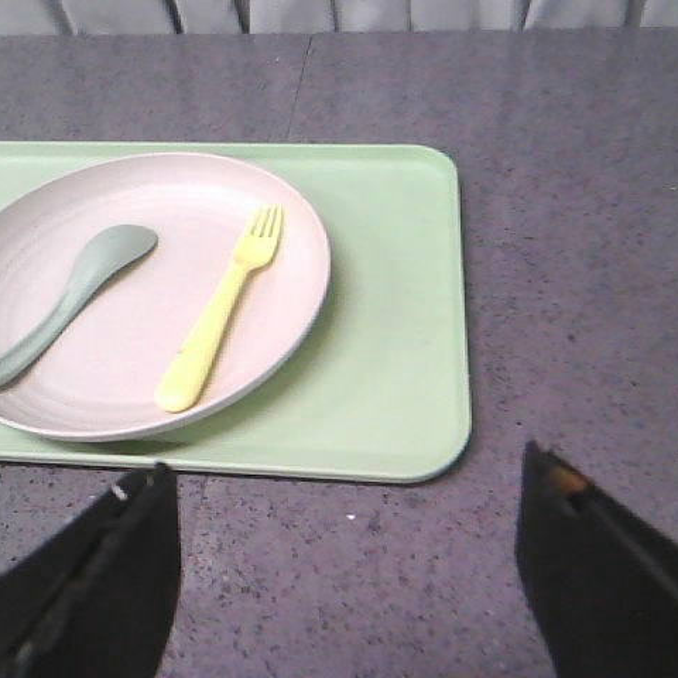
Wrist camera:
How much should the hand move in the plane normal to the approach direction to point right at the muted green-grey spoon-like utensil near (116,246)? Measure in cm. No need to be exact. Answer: 14 to the left / 4 down
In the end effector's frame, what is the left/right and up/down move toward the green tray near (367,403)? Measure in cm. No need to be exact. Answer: 2 to the right / 10 down
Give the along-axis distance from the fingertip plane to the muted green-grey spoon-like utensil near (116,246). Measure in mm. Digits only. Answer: 322
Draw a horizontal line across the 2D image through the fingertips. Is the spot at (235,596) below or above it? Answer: below
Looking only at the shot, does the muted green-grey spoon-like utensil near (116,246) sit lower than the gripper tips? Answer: no
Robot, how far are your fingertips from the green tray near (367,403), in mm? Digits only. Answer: 248
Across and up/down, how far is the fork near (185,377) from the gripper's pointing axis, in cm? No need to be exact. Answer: 8 to the left / 9 down
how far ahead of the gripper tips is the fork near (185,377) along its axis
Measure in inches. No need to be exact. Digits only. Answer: 10
